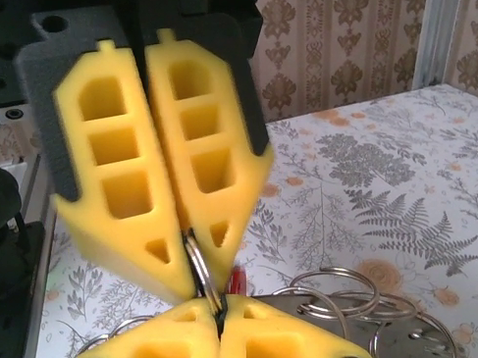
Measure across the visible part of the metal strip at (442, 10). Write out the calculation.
Physical size ≈ 5.7 cm
Opposite edges: (425, 7), (457, 14)
Size in pixels = √((457 − 425)² + (14 − 7)²) = 33 px
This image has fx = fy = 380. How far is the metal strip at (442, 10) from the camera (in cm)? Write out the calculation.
Depth = focal length × physical size / size in pixels = 380 × 5.7 / 33 = 65.6 cm
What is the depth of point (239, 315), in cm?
8.0
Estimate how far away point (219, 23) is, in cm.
10.2
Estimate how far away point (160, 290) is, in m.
0.09
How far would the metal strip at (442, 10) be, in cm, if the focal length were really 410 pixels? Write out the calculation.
Depth = focal length × physical size / size in pixels = 410 × 5.7 / 33 = 70.8 cm
